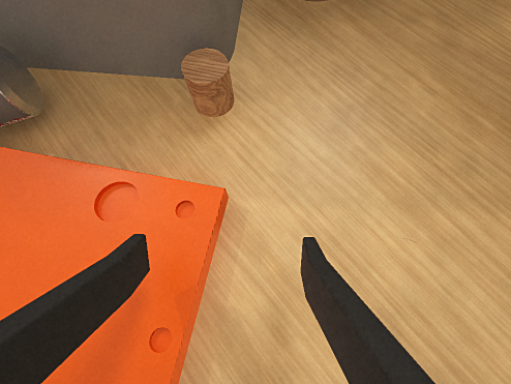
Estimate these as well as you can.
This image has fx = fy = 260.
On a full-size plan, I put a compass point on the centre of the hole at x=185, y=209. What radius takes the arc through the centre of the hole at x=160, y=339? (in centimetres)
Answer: 7.1
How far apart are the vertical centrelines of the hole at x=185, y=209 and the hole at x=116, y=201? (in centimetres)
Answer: 4.4
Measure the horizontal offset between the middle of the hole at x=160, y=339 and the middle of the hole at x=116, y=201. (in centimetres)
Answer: 8.6
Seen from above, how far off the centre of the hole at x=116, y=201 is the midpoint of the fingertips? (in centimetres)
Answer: 8.3
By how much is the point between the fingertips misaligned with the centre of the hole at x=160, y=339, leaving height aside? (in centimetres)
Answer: 5.3
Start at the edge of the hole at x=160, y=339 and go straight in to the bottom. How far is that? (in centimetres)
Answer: 0.3
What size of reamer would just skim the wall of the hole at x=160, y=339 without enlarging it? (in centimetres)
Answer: 1.2
